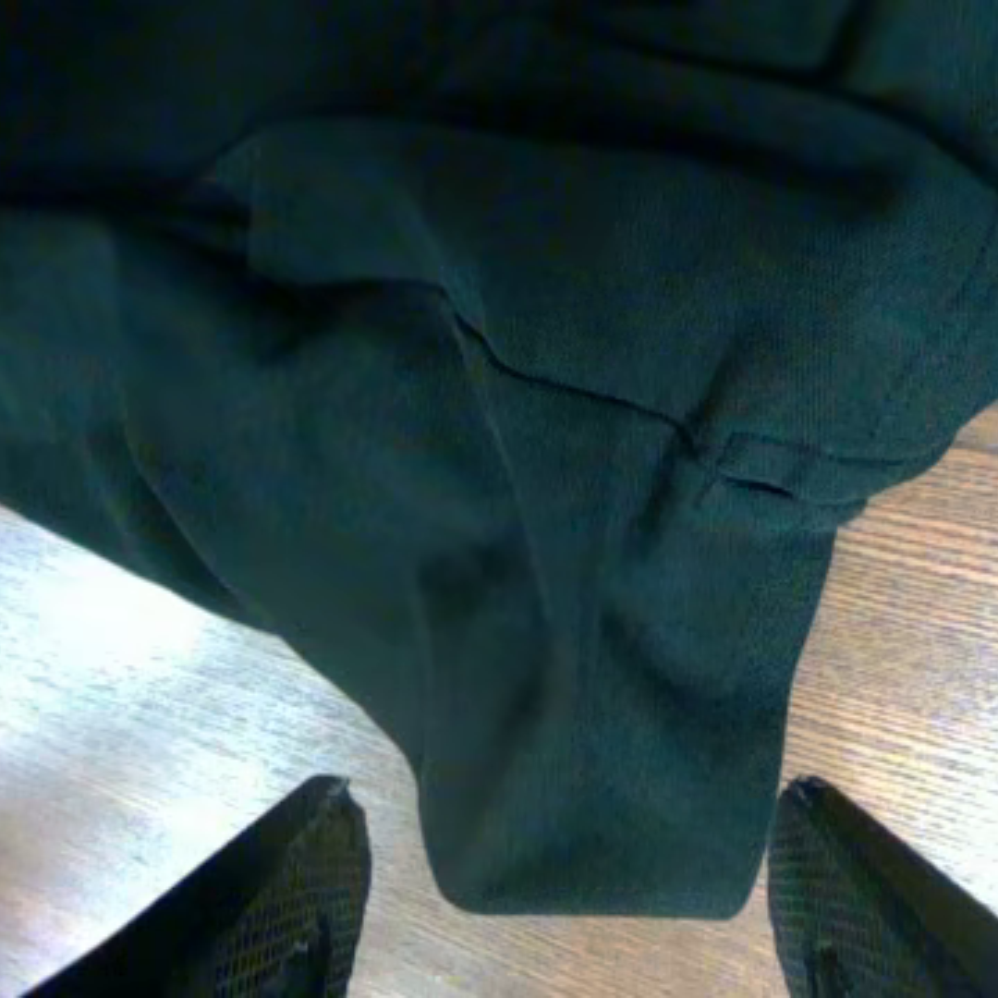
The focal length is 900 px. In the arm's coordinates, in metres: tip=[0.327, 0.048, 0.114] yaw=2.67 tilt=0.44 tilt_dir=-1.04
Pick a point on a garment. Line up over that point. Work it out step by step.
Garment: pixel (444, 314)
Where the gripper would land: (750, 566)
Offset right in the image ≈ -0.073 m
Offset up in the image ≈ 0.054 m
Image right, in the arm's axes = (cos(yaw), sin(yaw)) = (cos(2.67), sin(2.67)) = (-0.891, 0.454)
Image up, in the arm's axes = (-sin(yaw), cos(yaw)) = (-0.454, -0.891)
Move = offset right × image right + offset up × image up = -0.073 × (-0.891, 0.454) + 0.054 × (-0.454, -0.891) = (0.041, -0.081) m
Target = tip + move = (0.327, 0.048) + (0.041, -0.081) = (0.368, -0.033) m
Length of the move = √(0.041² + (-0.081)²) = 0.091 m
Lined up before the move (within 0.02 m)? 0.091 ≥ 0.02, so no
